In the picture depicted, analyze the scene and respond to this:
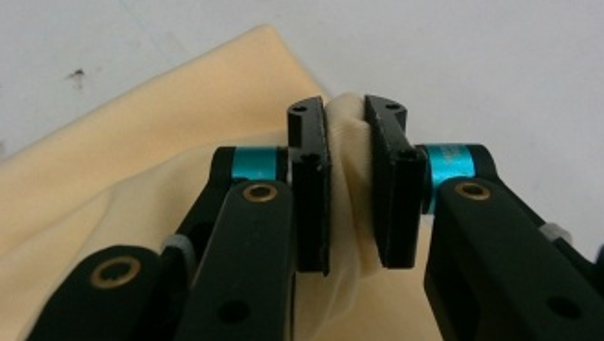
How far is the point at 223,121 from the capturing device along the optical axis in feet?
0.572

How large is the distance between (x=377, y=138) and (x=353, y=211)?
0.020 m

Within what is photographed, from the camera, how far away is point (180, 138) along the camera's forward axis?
174 millimetres

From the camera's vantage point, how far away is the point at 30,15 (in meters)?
0.225

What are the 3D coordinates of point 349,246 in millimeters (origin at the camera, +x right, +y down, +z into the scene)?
(12, 20, 103)

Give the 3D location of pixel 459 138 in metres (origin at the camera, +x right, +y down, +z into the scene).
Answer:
(0.063, -0.013, 0.158)

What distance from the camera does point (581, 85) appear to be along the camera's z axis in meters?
0.159

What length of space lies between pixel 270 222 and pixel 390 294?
80 millimetres

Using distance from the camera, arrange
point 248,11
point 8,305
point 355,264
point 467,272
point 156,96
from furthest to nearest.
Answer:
point 248,11 → point 156,96 → point 8,305 → point 355,264 → point 467,272

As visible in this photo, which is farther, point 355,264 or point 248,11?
point 248,11

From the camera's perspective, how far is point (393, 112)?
10.9 cm

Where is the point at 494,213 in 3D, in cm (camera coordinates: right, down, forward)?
(3.4, 0.8, 6.9)

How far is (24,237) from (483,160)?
0.174 meters

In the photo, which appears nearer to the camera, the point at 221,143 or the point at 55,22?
the point at 221,143

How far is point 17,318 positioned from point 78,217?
0.127 ft

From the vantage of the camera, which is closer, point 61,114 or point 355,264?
point 355,264

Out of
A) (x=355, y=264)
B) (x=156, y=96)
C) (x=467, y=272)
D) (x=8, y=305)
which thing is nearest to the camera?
(x=467, y=272)

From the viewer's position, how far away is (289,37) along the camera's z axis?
0.627 ft

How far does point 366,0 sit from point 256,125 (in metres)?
0.085

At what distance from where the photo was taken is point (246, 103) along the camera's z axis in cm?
17.5

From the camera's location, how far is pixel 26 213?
0.553 ft

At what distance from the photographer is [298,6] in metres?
0.199

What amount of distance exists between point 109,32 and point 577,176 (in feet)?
0.749
